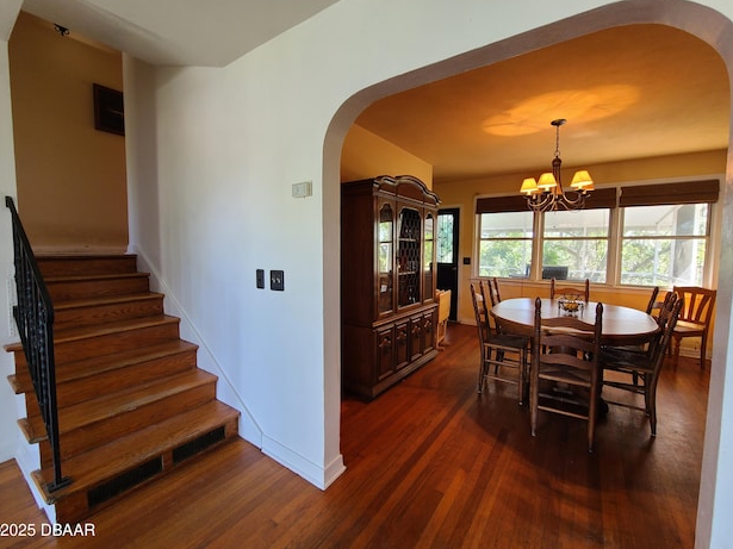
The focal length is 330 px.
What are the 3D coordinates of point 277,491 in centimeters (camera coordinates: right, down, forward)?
(-49, 120, 186)

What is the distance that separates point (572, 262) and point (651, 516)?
3883 millimetres

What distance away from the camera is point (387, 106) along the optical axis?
2.77 metres

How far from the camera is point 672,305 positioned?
2.58 metres

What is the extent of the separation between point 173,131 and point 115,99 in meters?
1.86

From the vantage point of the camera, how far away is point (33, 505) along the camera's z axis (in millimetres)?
1735

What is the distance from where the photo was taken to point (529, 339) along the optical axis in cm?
293

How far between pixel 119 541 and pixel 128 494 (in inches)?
11.7

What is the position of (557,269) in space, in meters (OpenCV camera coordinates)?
(2.89, -0.08, 5.04)

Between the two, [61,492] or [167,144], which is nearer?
[61,492]

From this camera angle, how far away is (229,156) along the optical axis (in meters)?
2.21

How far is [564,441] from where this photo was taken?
235 cm

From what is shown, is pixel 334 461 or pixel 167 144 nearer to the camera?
pixel 334 461

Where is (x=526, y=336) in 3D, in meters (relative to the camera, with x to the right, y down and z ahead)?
(1.42, 0.55, 2.96)

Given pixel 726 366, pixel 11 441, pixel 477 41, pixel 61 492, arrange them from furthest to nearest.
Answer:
pixel 11 441
pixel 61 492
pixel 477 41
pixel 726 366

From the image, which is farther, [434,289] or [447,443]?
[434,289]

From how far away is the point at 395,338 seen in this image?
3.17 m

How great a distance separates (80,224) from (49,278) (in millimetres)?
1189

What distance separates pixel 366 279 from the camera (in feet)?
9.49

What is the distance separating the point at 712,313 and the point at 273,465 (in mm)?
4943

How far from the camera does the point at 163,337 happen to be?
2649 mm

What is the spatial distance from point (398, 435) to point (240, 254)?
168cm

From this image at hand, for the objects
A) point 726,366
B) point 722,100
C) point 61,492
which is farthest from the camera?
point 722,100
